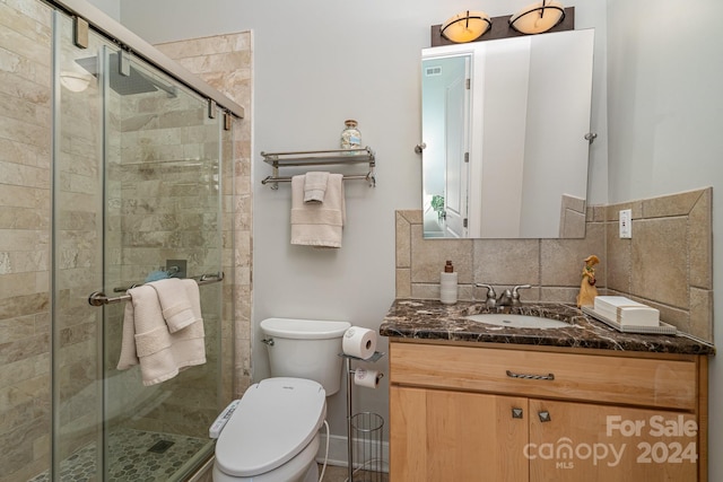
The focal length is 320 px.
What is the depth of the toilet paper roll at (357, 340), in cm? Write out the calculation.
Endpoints: (341, 342), (376, 342)
Actual size ≈ 14.2 cm
Apparent size = 376 - 341 = 35 px
Distance from the camera = focal length × actual size / apparent size = 320 × 14.2 / 35 = 129.8 cm
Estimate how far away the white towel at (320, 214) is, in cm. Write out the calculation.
Endpoints: (317, 171), (317, 246)
Actual size ≈ 36.3 cm
Apparent size = 246 - 171 = 75 px
Distance from the camera = focal length × actual size / apparent size = 320 × 36.3 / 75 = 154.9 cm
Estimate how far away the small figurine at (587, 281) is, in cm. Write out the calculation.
Endpoints: (595, 255), (585, 306)
Actual size ≈ 22.2 cm
Apparent size = √((595 - 585)² + (306 - 255)²) = 52 px
Distance from the camera = focal length × actual size / apparent size = 320 × 22.2 / 52 = 136.6 cm
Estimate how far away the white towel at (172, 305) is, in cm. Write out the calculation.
Endpoints: (163, 279), (187, 327)
Actual size ≈ 20.6 cm
Apparent size = √((187 - 163)² + (327 - 279)²) = 54 px
Distance from the camera = focal length × actual size / apparent size = 320 × 20.6 / 54 = 122.1 cm
